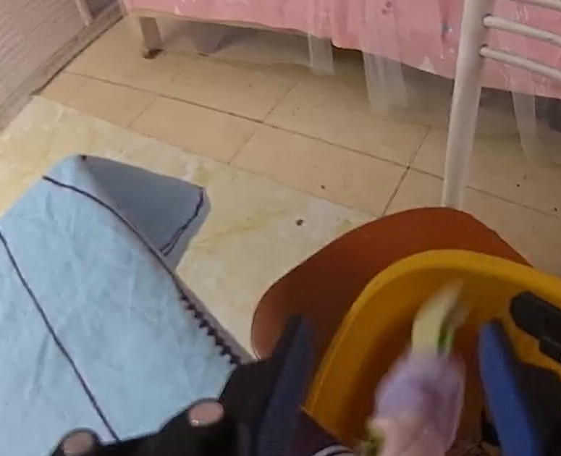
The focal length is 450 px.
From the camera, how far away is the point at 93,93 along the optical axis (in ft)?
5.79

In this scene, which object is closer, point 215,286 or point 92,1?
point 215,286

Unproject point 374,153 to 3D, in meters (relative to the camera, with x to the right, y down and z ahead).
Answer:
(0.268, -0.215, 1.257)

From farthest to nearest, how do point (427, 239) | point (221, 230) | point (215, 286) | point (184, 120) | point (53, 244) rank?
1. point (184, 120)
2. point (221, 230)
3. point (215, 286)
4. point (427, 239)
5. point (53, 244)

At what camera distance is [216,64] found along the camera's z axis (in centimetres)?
166.6

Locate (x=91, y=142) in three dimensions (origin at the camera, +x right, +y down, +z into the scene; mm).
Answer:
(-735, -313, 1574)

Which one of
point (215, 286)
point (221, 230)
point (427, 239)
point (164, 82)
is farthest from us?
point (164, 82)

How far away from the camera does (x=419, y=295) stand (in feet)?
1.19

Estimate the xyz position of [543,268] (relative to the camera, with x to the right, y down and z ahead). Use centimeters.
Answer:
(63.7, 10.3, 95.0)

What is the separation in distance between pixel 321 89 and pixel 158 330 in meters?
1.35

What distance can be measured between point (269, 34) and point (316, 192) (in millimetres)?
801

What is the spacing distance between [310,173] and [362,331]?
94.7 centimetres

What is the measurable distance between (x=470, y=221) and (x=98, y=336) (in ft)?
1.75

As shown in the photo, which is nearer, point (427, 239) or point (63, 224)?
point (63, 224)

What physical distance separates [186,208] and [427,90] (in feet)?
3.21

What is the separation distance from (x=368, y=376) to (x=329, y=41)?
42.71 inches

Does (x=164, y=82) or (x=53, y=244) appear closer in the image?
(x=53, y=244)

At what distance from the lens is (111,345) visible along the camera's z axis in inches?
8.81

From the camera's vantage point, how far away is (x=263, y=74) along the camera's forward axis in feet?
5.13

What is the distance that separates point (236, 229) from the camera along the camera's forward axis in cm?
121.0

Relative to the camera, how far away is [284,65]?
1566 mm

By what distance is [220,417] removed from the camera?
8.2 centimetres

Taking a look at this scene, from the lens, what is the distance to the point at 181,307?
0.23m
